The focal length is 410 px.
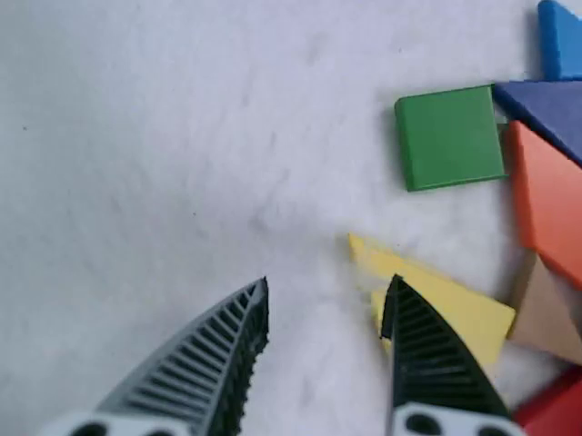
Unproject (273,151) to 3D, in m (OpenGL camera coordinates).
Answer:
(-0.007, 0.025, -0.153)

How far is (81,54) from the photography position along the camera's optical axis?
6.00 inches

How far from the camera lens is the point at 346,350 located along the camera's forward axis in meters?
0.150

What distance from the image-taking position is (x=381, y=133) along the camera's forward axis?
0.154m

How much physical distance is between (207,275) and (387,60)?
10.5 cm

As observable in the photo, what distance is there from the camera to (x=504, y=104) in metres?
0.157

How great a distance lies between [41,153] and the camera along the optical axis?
0.151m

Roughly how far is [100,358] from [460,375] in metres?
0.122

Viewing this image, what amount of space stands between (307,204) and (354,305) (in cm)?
4.1

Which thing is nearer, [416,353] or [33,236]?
[416,353]

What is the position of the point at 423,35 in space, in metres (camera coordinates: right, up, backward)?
(0.050, 0.069, -0.156)

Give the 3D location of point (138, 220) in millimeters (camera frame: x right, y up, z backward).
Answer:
(-56, -1, -150)

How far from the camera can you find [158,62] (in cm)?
15.3

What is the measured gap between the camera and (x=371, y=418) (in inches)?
5.86

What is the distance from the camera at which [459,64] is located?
156mm

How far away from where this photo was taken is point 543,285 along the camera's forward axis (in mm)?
149

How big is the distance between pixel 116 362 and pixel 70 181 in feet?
0.223

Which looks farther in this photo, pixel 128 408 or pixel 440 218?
pixel 440 218

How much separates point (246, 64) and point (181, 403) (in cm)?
11.9

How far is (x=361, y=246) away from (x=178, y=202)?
0.227 feet
